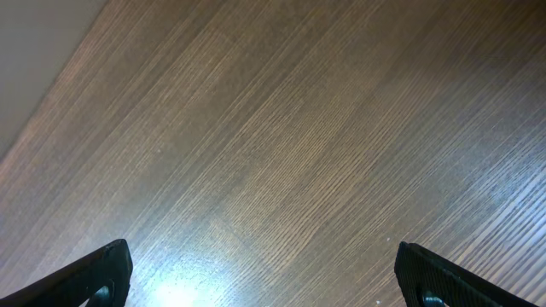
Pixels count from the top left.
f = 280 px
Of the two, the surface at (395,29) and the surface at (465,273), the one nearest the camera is the surface at (465,273).
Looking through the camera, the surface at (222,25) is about 33.0 centimeters away.
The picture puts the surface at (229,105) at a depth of 32.5 centimeters.
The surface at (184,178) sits 33.2 centimeters from the camera.
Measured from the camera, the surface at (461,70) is 28.2 centimeters away.
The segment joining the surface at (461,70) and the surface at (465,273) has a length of 28.3 centimeters.
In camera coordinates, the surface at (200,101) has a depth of 33.2 centimeters.
